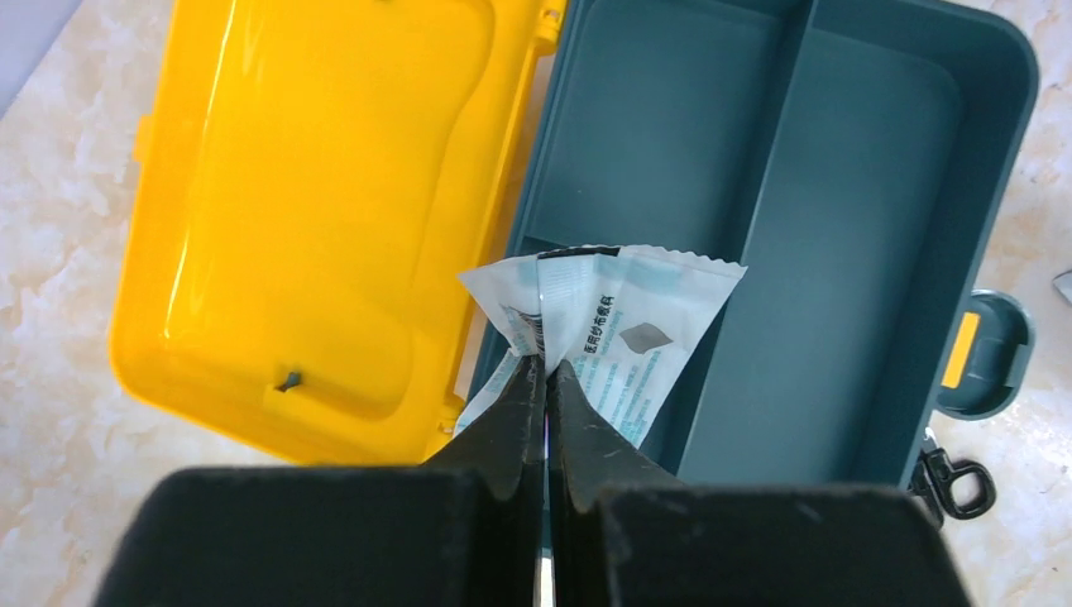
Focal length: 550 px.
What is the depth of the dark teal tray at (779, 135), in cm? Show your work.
Real span ≈ 15.6 cm
Opposite edges: (530, 167), (973, 281)
Span in pixels = √((973 − 530)² + (281 − 167)²) = 457 px
Distance from the camera = focal length × real span / span in pixels = 550 × 15.6 / 457 = 18.8 cm
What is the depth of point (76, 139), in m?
0.31
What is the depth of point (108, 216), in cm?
30.9
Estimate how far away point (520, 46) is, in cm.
20.4
